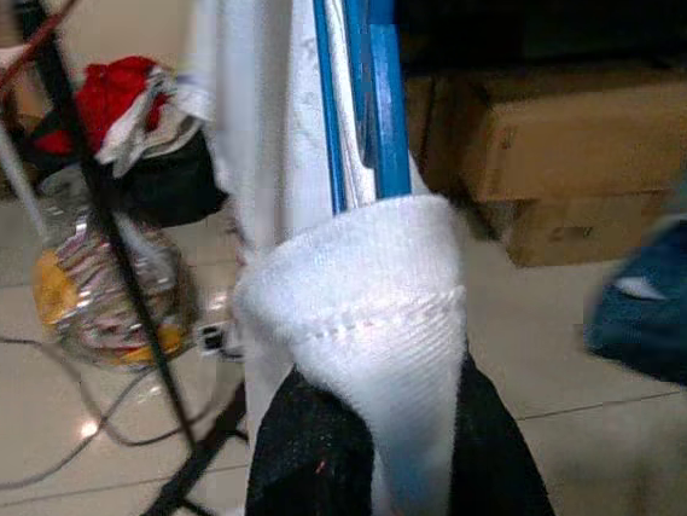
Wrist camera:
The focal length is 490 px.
I'd like to know the distance between the spot at (133, 383) and the bag at (102, 302).
7.2 inches
The bag at (102, 302) — depth?
39.0 inches
Guess how far the spot at (289, 319) is from the lens.
2.7 inches
Let me know the depth of the spot at (362, 307).
2.5 inches
Tell me if the spot at (133, 383) is beyond 79 inches from the camera. Yes or no?
no
Depth of the spot at (301, 272) from the viewer?
2.7 inches
I'd like the distance from the camera to the spot at (634, 106).
39.6 inches
